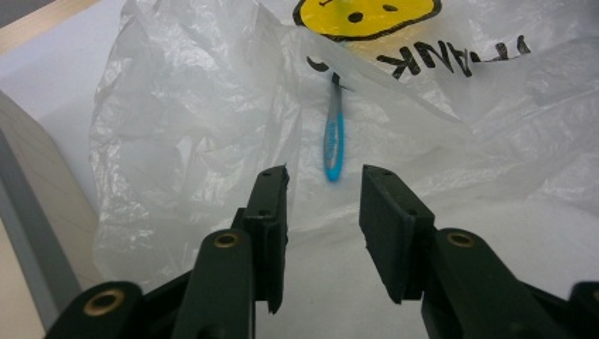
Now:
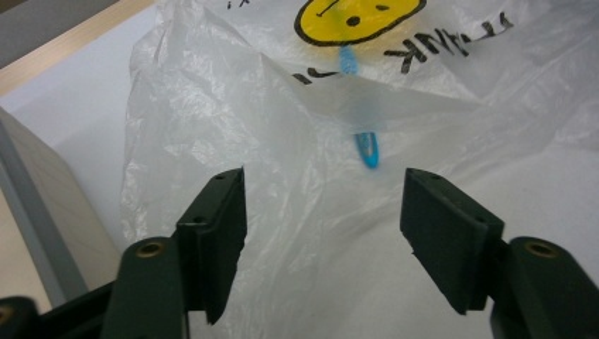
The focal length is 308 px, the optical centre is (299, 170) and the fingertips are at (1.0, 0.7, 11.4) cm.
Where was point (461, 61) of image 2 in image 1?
[459, 81]
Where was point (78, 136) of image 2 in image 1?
[64, 110]
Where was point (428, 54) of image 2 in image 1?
[423, 66]
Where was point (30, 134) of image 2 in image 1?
[14, 105]
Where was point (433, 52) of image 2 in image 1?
[428, 66]
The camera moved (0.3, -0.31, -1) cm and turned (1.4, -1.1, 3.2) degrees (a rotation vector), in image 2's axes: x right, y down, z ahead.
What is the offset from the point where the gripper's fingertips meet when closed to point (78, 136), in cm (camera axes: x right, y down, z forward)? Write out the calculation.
Match in image 1: (64, 110)
Lens distortion: small
Corrected for the turn = (64, 110) rotated by (-1.4, 1.1, -3.2) degrees = (71, 131)
Shift in x = 71 - 78 = -7 px, too small to triangulate
Estimated depth ~ 25.4 cm
Right of the camera ~ -18.4 cm
Down from the camera ~ -2.8 cm
Offset = (right, down, depth) - fingertips = (-18.4, -2.8, 25.4) - (1.0, 0.7, 11.4) = (-19.4, -3.5, 14.0) cm
Between the fingers? no
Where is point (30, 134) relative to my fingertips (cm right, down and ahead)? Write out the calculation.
Match in image 1: (14, 105)
Lens distortion: small
Corrected for the turn = (14, 105) rotated by (-1.4, 1.1, -3.2) degrees = (23, 129)
Shift in x = 23 - 30 = -7 px, too small to triangulate
Estimated depth ~ 21.0 cm
Right of the camera ~ -18.6 cm
Down from the camera ~ -2.4 cm
Offset = (right, down, depth) - fingertips = (-18.6, -2.4, 21.0) - (1.0, 0.7, 11.4) = (-19.6, -3.1, 9.6) cm
Between the fingers? no
